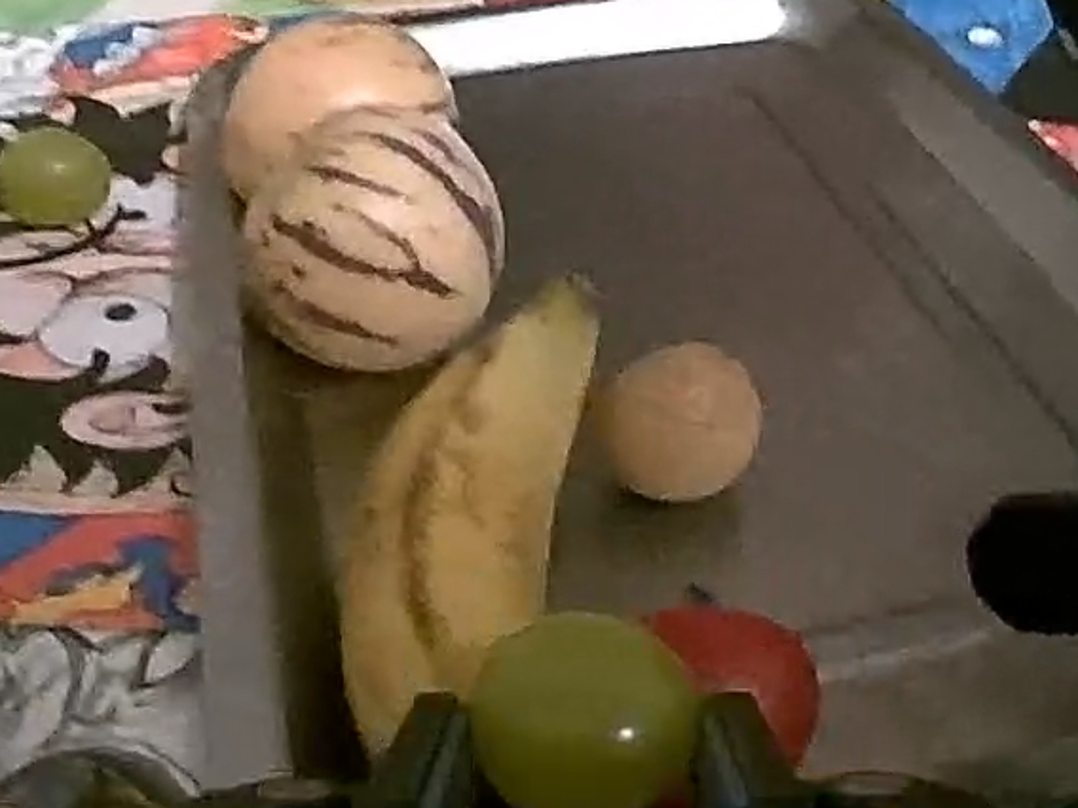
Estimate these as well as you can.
(1) If the round green grape near <587, 719> gets picked up only if it is not closer to the camera than the small tan round fruit near <672, 422>, does the round green grape near <587, 719> get picked up?
Solution: no
(2) Suppose the small tan round fruit near <672, 422> and the round green grape near <587, 719> were shifted, keeping their distances from the camera, so it looked straight through both. Which would be at the back, the small tan round fruit near <672, 422> or the round green grape near <587, 719>?
Solution: the small tan round fruit
(3) Numbering the items starting from the image's right edge, which gets number 1, the yellow banana near <464, 507> or the small tan round fruit near <672, 422>?
Solution: the small tan round fruit
(4) Viewed from the camera, which direction does the yellow banana near <464, 507> move if it trades places with the small tan round fruit near <672, 422>: left or right?
Solution: right
